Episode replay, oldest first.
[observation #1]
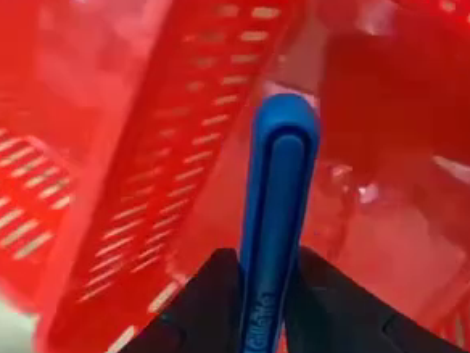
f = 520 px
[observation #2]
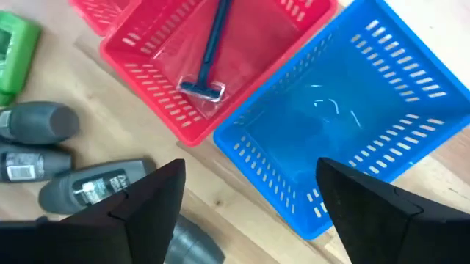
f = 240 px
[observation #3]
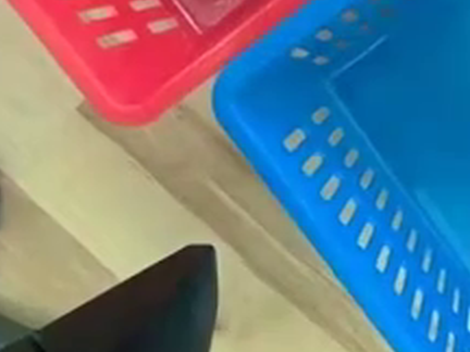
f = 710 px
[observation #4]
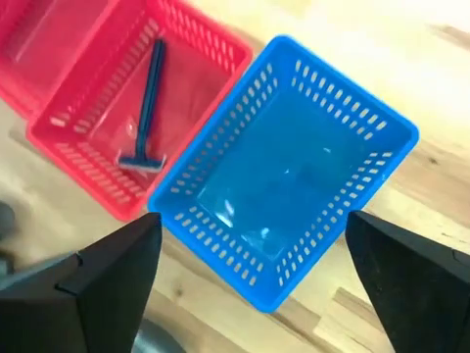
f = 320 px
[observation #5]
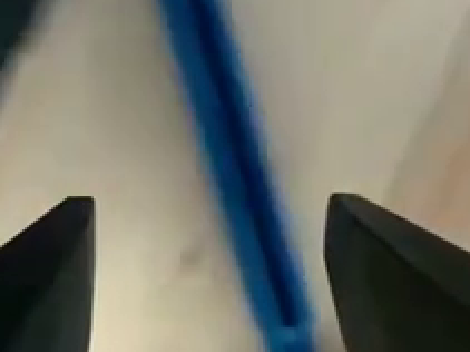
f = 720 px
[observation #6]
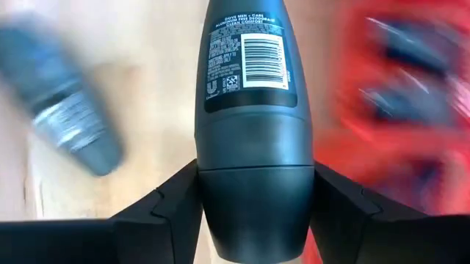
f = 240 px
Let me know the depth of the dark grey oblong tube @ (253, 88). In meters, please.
Measured from the camera, the dark grey oblong tube @ (253, 88) is 0.080 m away.
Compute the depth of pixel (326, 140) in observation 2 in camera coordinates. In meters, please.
The distance between the lens and pixel (326, 140) in observation 2 is 0.227 m.
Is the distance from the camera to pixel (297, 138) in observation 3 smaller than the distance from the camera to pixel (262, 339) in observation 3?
yep
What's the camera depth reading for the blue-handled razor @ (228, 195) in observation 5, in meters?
The camera sees the blue-handled razor @ (228, 195) in observation 5 at a depth of 0.122 m.
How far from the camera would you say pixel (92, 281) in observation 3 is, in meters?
In camera coordinates, pixel (92, 281) in observation 3 has a depth of 0.229 m.
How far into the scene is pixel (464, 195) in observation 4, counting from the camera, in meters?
Pixel (464, 195) in observation 4 sits 0.238 m from the camera.
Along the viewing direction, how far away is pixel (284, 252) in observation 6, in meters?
Looking through the camera, pixel (284, 252) in observation 6 is about 0.079 m away.
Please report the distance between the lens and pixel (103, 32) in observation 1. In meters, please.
From where the picture was taken, pixel (103, 32) in observation 1 is about 0.181 m away.
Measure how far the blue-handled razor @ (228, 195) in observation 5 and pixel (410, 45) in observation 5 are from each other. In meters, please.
The distance separating the blue-handled razor @ (228, 195) in observation 5 and pixel (410, 45) in observation 5 is roughly 0.040 m.
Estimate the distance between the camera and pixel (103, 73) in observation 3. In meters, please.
Looking through the camera, pixel (103, 73) in observation 3 is about 0.158 m away.
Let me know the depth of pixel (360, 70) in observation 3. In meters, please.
Measured from the camera, pixel (360, 70) in observation 3 is 0.195 m away.
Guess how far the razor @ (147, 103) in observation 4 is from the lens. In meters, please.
The estimated depth of the razor @ (147, 103) in observation 4 from the camera is 0.269 m.
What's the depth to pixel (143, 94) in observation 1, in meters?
The picture puts pixel (143, 94) in observation 1 at a depth of 0.123 m.
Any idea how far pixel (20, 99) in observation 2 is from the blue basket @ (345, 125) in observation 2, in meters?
The direct distance between pixel (20, 99) in observation 2 and the blue basket @ (345, 125) in observation 2 works out to 0.353 m.
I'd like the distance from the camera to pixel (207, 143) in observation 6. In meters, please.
Relative to the camera, pixel (207, 143) in observation 6 sits at a depth of 0.083 m.
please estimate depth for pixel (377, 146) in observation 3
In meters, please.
In camera coordinates, pixel (377, 146) in observation 3 has a depth of 0.200 m.
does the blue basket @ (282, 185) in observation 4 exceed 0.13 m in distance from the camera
yep
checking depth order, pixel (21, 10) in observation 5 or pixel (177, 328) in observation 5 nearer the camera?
Between pixel (177, 328) in observation 5 and pixel (21, 10) in observation 5, the nearer to the camera turns out to be pixel (21, 10) in observation 5.
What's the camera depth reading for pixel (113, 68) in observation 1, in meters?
From the lens, pixel (113, 68) in observation 1 is about 0.184 m away.
